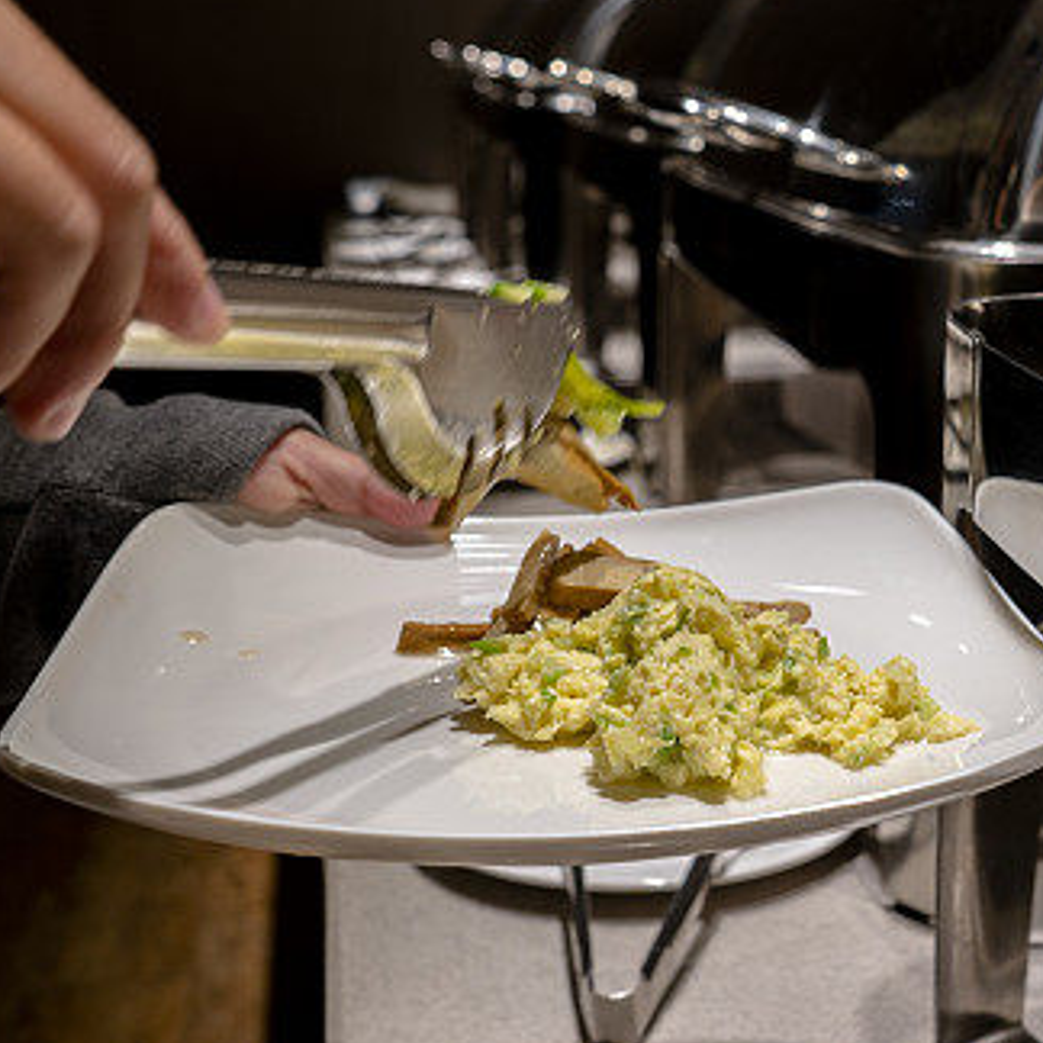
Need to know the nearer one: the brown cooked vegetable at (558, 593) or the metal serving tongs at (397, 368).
the metal serving tongs
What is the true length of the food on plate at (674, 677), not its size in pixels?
14.6cm
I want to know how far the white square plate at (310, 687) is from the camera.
58.2cm
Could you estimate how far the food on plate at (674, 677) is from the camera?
55.0cm
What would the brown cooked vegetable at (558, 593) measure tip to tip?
11.5cm
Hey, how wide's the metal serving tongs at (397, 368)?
4.4cm
